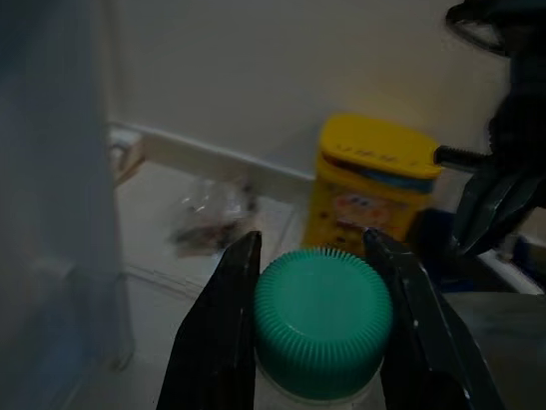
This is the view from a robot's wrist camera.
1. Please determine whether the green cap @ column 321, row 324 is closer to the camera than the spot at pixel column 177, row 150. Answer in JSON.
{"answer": true}
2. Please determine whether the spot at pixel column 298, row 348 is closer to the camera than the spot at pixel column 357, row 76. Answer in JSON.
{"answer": true}
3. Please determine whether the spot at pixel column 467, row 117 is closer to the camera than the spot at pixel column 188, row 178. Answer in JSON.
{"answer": true}
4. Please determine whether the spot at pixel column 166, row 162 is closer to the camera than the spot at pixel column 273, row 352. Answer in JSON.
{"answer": false}
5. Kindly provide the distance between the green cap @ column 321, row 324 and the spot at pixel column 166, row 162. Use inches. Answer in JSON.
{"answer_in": 39.8}
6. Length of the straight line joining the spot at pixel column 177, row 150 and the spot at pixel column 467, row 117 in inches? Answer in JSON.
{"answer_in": 26.8}
